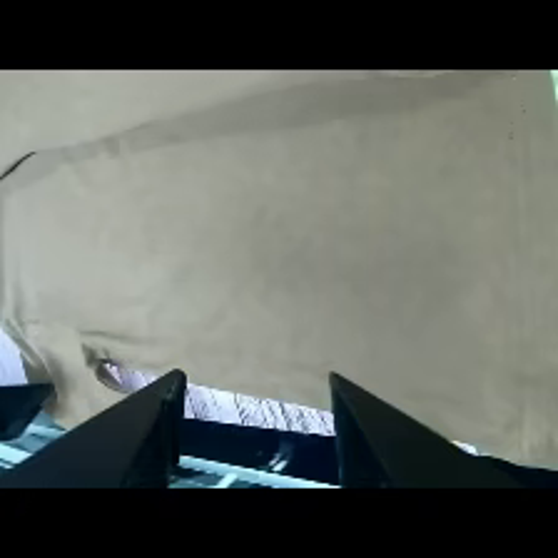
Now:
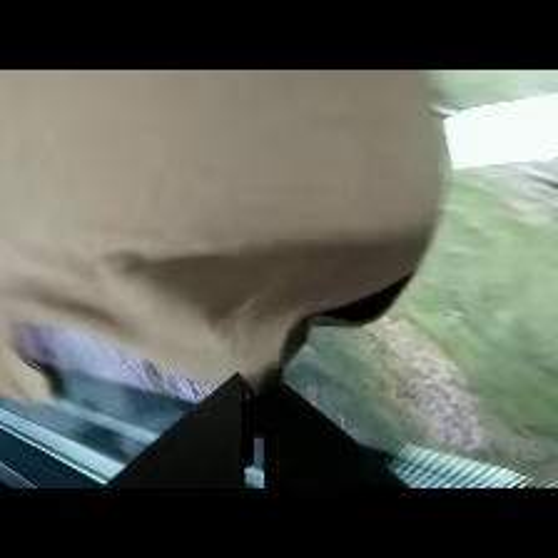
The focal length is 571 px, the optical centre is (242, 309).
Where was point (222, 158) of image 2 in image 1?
[369, 223]
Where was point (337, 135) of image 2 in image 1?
[474, 208]
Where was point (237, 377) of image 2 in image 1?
on the gripper
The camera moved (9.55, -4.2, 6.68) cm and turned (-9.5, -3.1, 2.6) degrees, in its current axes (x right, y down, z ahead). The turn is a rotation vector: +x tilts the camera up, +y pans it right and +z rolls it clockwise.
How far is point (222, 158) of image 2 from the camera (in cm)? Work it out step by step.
Match in image 1: (369, 223)
Lens distortion: small
Without the rotation = (369, 223) rotated by (9.5, 3.1, -2.6) degrees = (401, 114)
Shift in x = 401 - 222 = 179 px
Pixels from centre = 401 - 242 = 159 px
Depth = (focal length * move right - pixels from centre * move ahead) / shift = (571 * 9.55 - 159 * 6.68) / 179 = (5453.05 - 1062.12) / 179 = 4390.93 / 179 = 24.5 cm
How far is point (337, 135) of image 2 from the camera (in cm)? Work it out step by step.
Match in image 1: (474, 208)
Lens distortion: small
Without the rotation = (474, 208) rotated by (9.5, 3.1, -2.6) degrees = (515, 90)
Shift in x = 515 - 337 = 178 px
Pixels from centre = 515 - 242 = 273 px
Depth = (focal length * move right - pixels from centre * move ahead) / shift = (571 * 9.55 - 273 * 6.68) / 178 = (5453.05 - 1823.64) / 178 = 3629.41 / 178 = 20.4 cm
